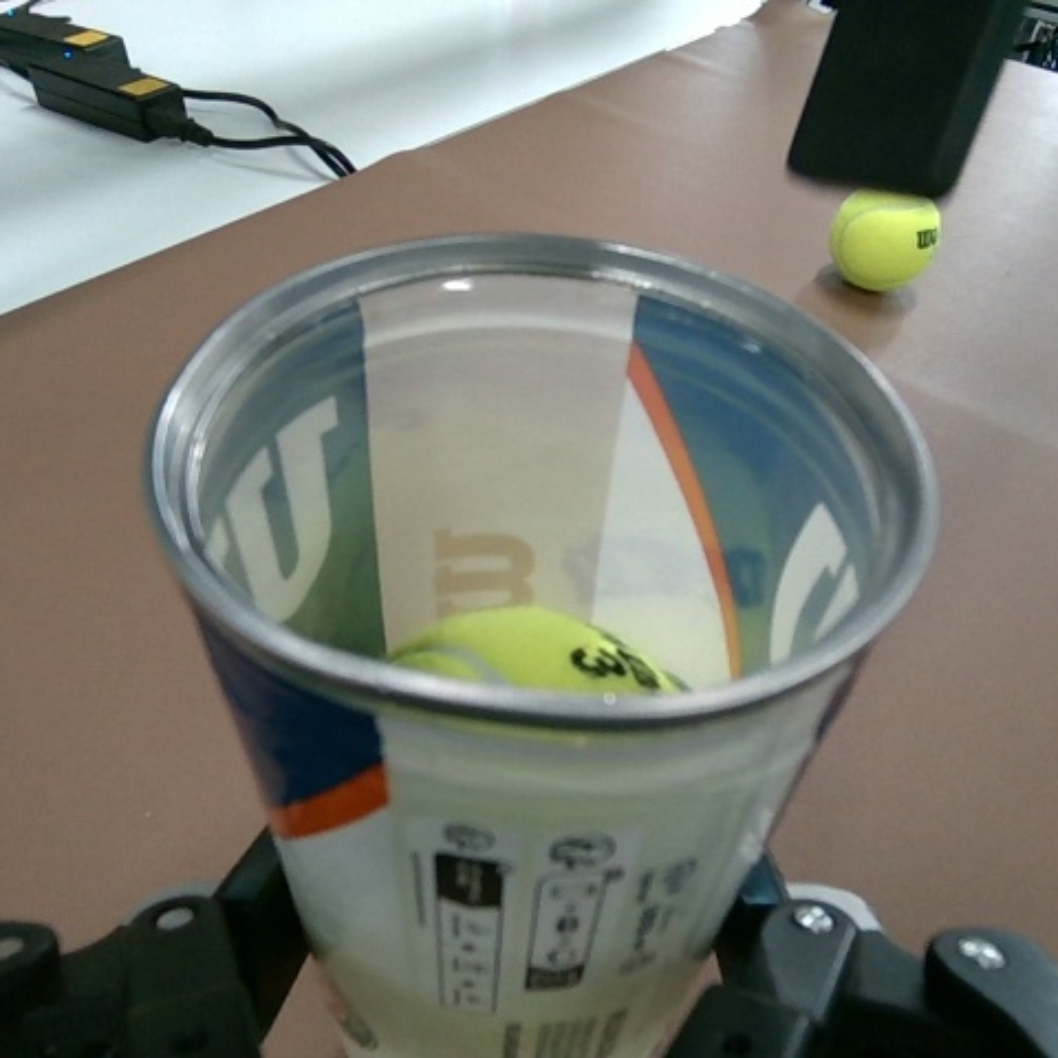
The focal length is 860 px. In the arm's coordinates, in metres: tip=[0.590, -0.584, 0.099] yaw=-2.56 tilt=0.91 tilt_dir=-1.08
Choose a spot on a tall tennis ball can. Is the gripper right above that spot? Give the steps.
Tall tennis ball can: pixel (605, 435)
Where the gripper would land: (517, 861)
Error right in the image ~ 0.009 m
Error up in the image ~ 0.035 m
Image right, in the arm's axes = (cos(yaw), sin(yaw)) = (cos(-2.56), sin(-2.56)) = (-0.836, -0.549)
Image up, in the arm's axes = (-sin(yaw), cos(yaw)) = (0.549, -0.836)
Move = error right * image right + error up * image up = 0.009 * (-0.836, -0.549) + 0.035 * (0.549, -0.836) = (0.012, -0.034) m
Target = tip + move = (0.590, -0.584) + (0.012, -0.034) = (0.602, -0.618) m
Length of the move = sqrt(0.012**2 + (-0.034)**2) = 0.036 m
Lined up (within 0.02 m)? 0.036 >= 0.02, so no
